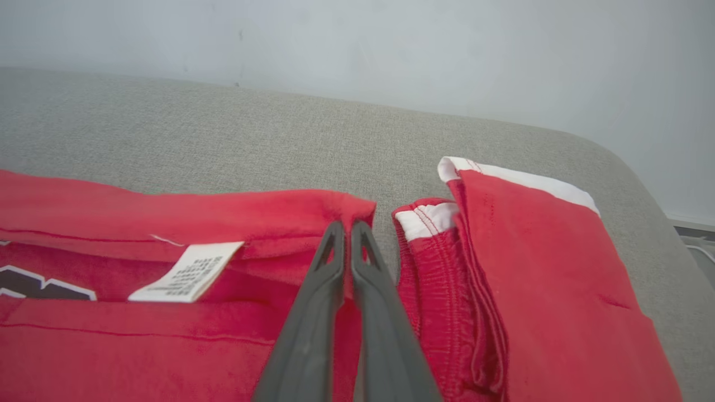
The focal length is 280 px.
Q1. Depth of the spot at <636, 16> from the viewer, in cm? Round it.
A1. 33 cm

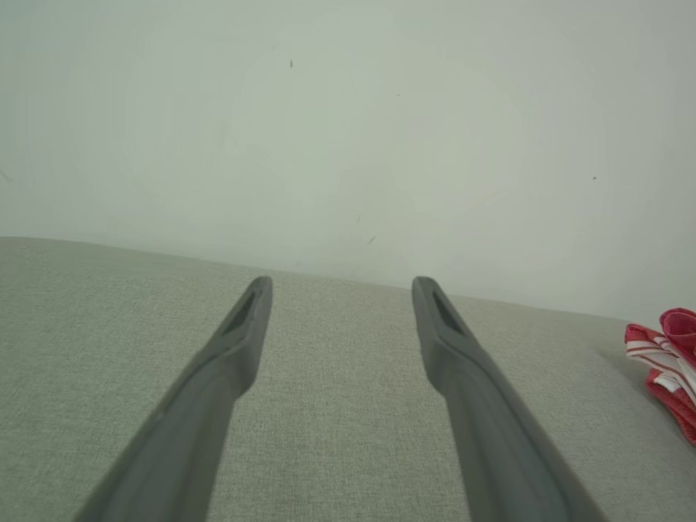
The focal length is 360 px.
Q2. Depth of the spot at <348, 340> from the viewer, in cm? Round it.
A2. 33 cm

